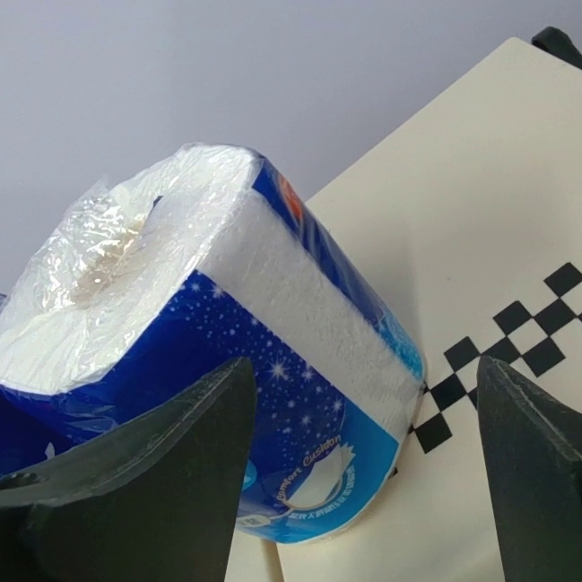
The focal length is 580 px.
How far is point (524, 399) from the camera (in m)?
0.11
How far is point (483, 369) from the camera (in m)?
0.14
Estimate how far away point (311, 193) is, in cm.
48.3
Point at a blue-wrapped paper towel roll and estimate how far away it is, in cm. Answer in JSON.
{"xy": [187, 275], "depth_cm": 14.2}
